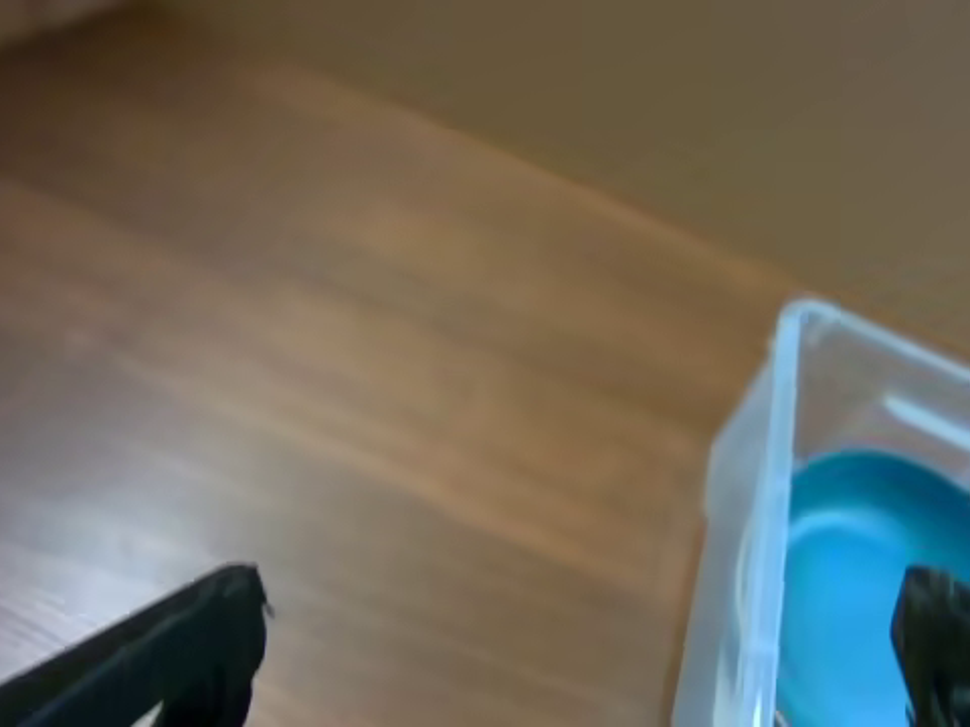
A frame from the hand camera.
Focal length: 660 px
<question>how much left or right till im lined up with the blue bowl @ (886,556)
I need it in metres. A rough figure will do.</question>
<answer>0.20 m right</answer>
<question>After going 0.3 m forward, am I still short of the container @ (754,530)? (Y/N)</question>
<answer>N</answer>
<question>teleop check: sideways distance from claw to the container @ (754,530)? I need it in metres. A rough figure will do.</question>
<answer>0.08 m right</answer>
<question>Would a 0.4 m advance of the TCP along its approach vector fall short of the blue bowl @ (886,556)? (Y/N)</question>
<answer>N</answer>
